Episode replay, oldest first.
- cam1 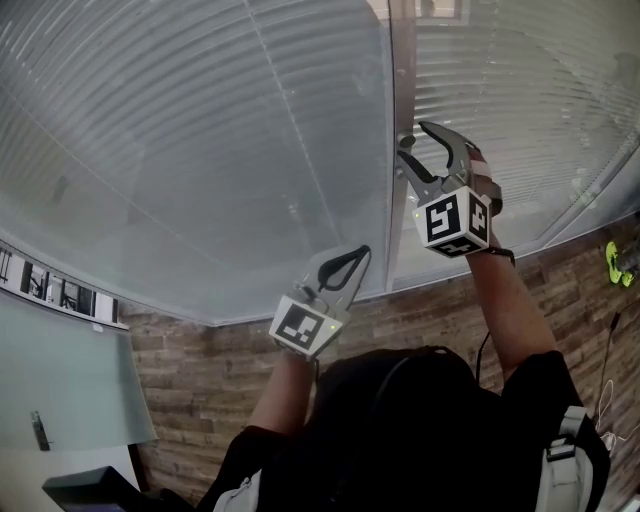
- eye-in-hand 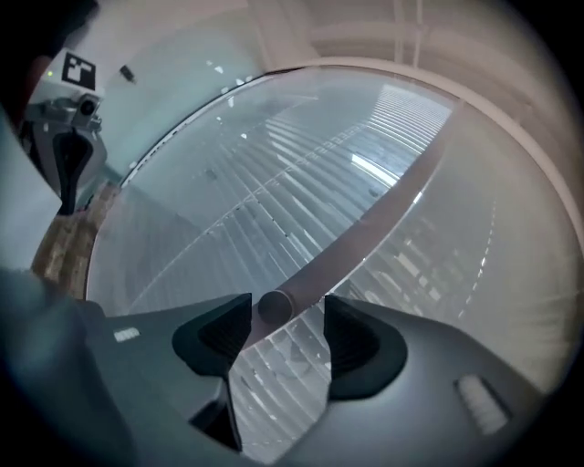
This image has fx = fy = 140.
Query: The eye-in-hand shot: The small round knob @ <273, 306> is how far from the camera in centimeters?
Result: 10.7 cm
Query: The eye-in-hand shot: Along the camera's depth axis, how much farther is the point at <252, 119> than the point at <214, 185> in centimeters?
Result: 9.7 cm
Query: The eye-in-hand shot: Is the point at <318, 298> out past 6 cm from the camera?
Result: yes
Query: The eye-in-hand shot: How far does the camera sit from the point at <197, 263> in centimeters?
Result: 19.5 cm
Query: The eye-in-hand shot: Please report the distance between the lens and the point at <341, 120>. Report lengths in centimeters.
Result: 25.1 cm
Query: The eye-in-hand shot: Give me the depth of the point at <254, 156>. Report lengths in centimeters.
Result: 27.2 cm
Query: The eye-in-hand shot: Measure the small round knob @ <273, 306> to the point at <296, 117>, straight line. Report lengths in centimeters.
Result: 40.6 cm
